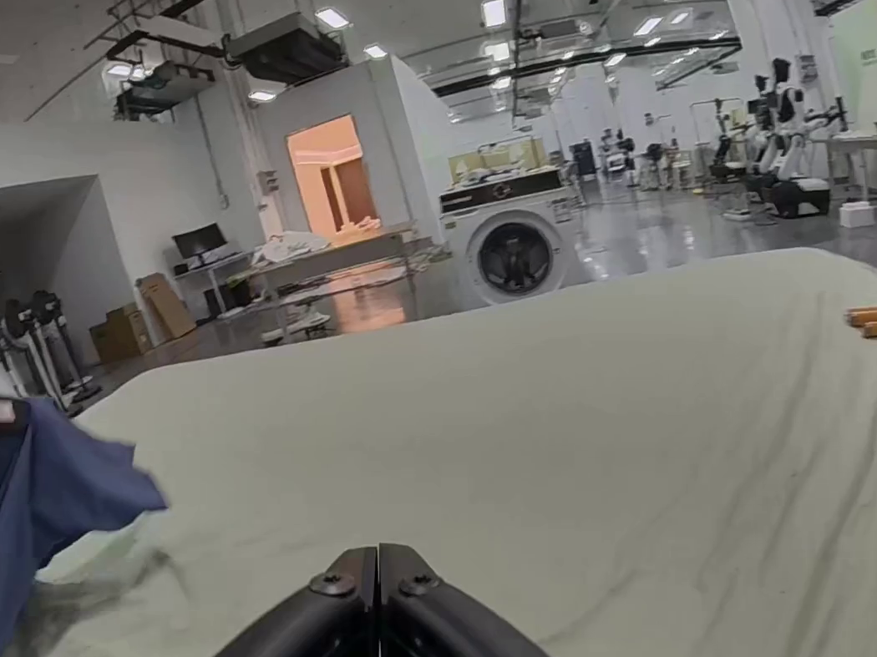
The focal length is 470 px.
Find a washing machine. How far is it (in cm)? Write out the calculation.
Location: (513, 230)
Opposite edges: (451, 251), (579, 223)
Size in pixels = √((579 − 451)² + (251 − 223)²) = 131 px
True size ≈ 62.4 cm
Depth = focal length × true size ÷ size in pixels = 470 × 62.4 ÷ 131 = 223.9 cm
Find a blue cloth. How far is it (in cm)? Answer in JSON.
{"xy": [50, 484], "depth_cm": 38.8}
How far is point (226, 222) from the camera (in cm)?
695.0
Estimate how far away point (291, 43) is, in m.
5.33
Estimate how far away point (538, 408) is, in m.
0.60
